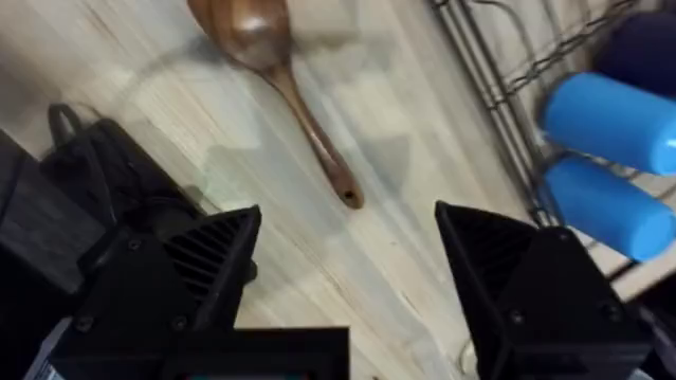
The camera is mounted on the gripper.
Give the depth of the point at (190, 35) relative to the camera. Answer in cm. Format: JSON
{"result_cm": 29.9}
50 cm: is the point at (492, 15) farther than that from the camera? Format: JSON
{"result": false}
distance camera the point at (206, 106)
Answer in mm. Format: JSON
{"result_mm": 323}
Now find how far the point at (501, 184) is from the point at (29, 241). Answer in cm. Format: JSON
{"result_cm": 147.1}
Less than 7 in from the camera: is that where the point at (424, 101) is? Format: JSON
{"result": false}
